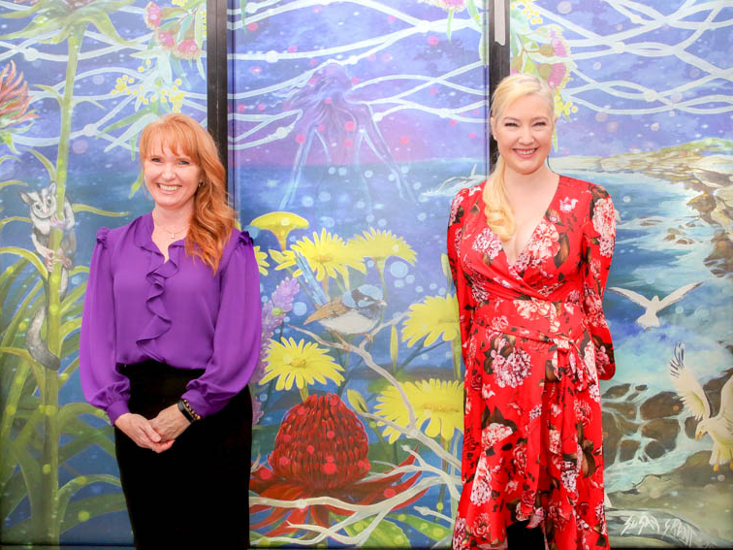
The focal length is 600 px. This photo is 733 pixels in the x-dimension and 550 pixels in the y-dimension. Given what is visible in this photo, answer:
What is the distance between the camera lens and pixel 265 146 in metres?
2.34

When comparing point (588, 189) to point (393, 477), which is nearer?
point (588, 189)

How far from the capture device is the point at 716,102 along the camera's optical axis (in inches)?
90.0

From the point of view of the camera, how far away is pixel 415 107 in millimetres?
2310

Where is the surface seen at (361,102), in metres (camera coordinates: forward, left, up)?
(2.32, 0.02, 0.67)

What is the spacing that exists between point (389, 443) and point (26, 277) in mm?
1596

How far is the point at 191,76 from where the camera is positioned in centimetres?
232

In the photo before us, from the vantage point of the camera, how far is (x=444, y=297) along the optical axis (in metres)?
2.33

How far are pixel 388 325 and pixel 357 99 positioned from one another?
891 mm

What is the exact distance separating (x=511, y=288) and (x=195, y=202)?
3.24ft

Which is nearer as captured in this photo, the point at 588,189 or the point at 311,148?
the point at 588,189

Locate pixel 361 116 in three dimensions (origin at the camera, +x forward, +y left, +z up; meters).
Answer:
(2.32, 0.02, 0.62)

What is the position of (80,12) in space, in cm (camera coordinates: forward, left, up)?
(235, 112, 104)

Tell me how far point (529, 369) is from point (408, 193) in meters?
0.90

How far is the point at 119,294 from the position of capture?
1689mm

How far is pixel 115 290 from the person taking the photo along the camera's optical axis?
170 centimetres

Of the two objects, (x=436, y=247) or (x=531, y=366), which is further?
(x=436, y=247)

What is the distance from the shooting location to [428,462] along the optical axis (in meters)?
2.34

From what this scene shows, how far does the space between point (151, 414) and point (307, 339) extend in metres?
0.79

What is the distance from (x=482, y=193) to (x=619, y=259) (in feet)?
2.49

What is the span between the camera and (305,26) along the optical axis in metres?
2.32
